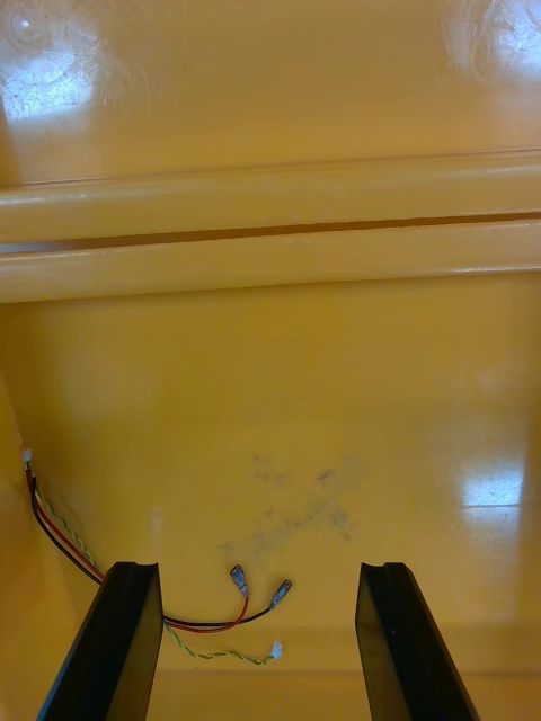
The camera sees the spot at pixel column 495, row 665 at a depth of 282 millimeters.
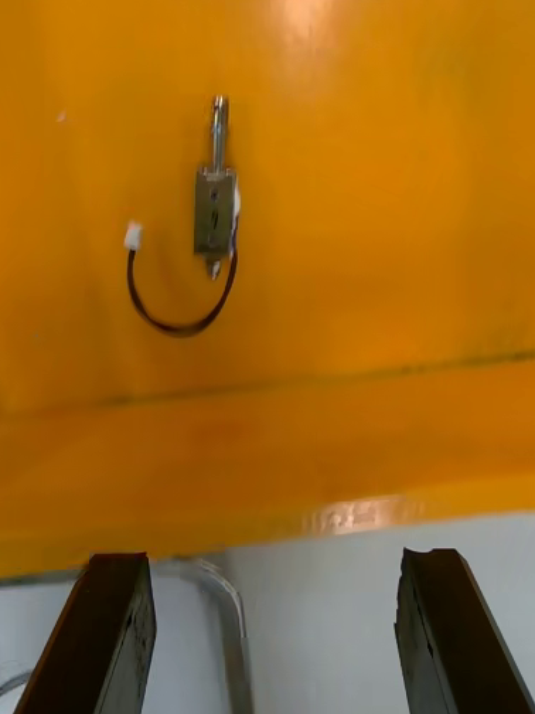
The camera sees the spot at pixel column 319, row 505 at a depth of 181 millimeters.
